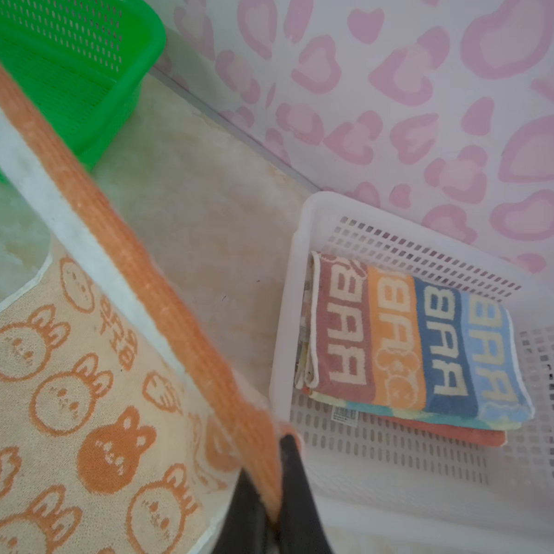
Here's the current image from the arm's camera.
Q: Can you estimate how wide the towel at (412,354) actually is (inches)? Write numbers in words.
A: six inches
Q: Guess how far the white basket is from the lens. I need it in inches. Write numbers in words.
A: thirteen inches
